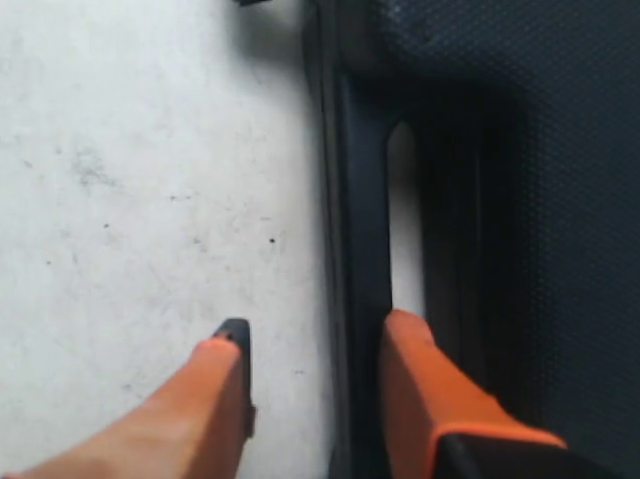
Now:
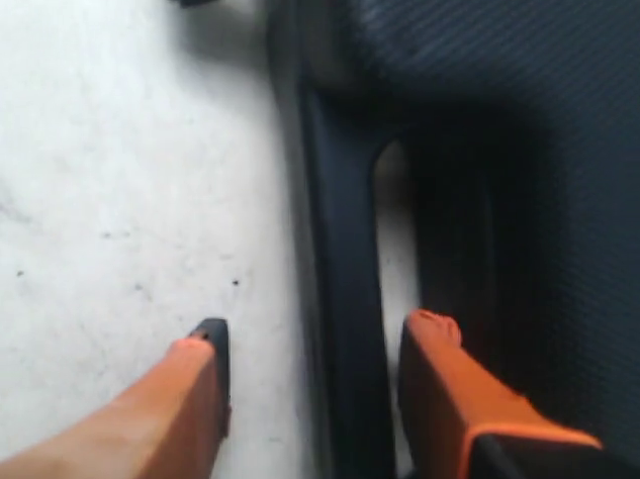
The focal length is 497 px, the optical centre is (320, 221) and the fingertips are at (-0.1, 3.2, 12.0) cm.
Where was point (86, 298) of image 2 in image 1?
[156, 248]
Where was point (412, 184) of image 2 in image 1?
[421, 161]
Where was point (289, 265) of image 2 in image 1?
[315, 229]
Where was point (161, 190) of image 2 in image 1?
[215, 162]
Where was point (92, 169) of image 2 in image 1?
[163, 143]
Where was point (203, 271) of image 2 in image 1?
[247, 230]
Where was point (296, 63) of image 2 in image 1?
[333, 49]
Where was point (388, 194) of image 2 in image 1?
[400, 170]
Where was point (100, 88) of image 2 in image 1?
[171, 77]
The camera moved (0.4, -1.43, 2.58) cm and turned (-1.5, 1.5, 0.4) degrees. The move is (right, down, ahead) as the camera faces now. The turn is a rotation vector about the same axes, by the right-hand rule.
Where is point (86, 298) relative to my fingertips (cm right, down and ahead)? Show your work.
Same point in image 1: (156, 248)
Lens distortion: small
Without the rotation = (156, 248) rotated by (1.5, -1.5, -0.4) degrees = (142, 236)
Parallax in y = 236 - 298 = -62 px
Pixels from centre = 236 - 221 = 15 px
Depth = (focal length · move down - pixels from centre · move ahead) / parallax = (497 · (-1.43) - 15 · 2.58) / (-62) = (-710.71 - 38.7) / (-62) = -749.41 / (-62) = 12.1 cm
Right of the camera = (x - centre x) · depth / focal length = (86 - 320) · 12.1 / 497 = -5.7 cm
Down from the camera = (y - centre y) · depth / focal length = (298 - 221) · 12.1 / 497 = 1.9 cm
Offset = (right, down, depth) - fingertips = (-5.7, 1.9, 12.1) - (-0.1, 3.2, 12.0) = (-5.6, -1.3, 0.1) cm
Between the fingers? no
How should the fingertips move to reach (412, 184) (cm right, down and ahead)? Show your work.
Same point in image 1: (421, 161)
Lens distortion: small
Without the rotation = (421, 161) rotated by (1.5, -1.5, -0.4) degrees = (407, 147)
Parallax in y = 147 - 184 = -37 px
Pixels from centre = 147 - 221 = -74 px
Depth = (focal length · move down - pixels from centre · move ahead) / parallax = (497 · (-1.43) - (-74) · 2.58) / (-37) = (-710.71 - (-190.92)) / (-37) = -519.79 / (-37) = 14.0 cm
Right of the camera = (x - centre x) · depth / focal length = (412 - 320) · 14.0 / 497 = 2.6 cm
Down from the camera = (y - centre y) · depth / focal length = (184 - 221) · 14.0 / 497 = -1.0 cm
Offset = (right, down, depth) - fingertips = (2.6, -1.0, 14.0) - (-0.1, 3.2, 12.0) = (2.7, -4.2, 2.0) cm
Between the fingers? no
